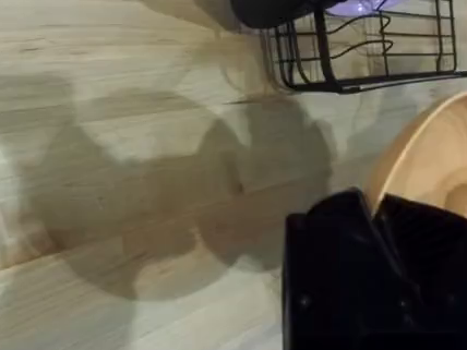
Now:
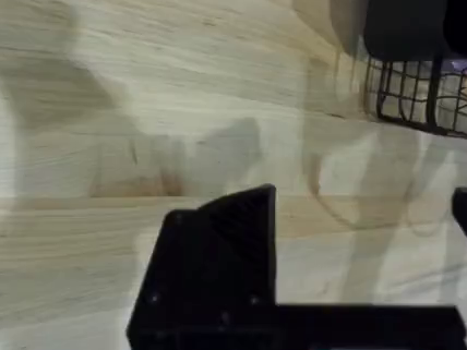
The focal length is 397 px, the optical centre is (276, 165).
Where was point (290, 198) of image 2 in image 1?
[209, 209]
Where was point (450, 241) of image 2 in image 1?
hidden
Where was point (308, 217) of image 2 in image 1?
[239, 221]
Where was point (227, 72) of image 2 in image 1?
[75, 96]
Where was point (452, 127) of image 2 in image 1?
[385, 72]
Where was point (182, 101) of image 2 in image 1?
[25, 147]
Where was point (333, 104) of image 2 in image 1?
[229, 91]
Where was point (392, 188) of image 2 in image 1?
[335, 158]
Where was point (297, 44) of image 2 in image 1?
[158, 38]
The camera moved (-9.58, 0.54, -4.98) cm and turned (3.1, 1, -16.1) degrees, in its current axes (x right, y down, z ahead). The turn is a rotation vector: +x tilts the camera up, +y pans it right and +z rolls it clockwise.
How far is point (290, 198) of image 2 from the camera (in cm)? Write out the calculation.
Same point in image 1: (209, 209)
Lens distortion: small
Without the rotation = (209, 209) rotated by (-3.1, -1, 16.1) degrees = (189, 209)
Disparity in x = 189 − 290 = -101 px
Pixels from centre = 189 − 276 = -87 px
Depth = (focal length × move right − pixels from centre × move ahead) / disparity = (397 × (-9.58) − (-87) × (-4.98)) / (-101) = (-3803.26 − 433.26) / (-101) = -4236.52 / (-101) = 41.9 cm
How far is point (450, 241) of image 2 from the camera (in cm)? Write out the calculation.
Same point in image 1: hidden, so can't triangulate
Depth by eye ≈ 65.9 cm
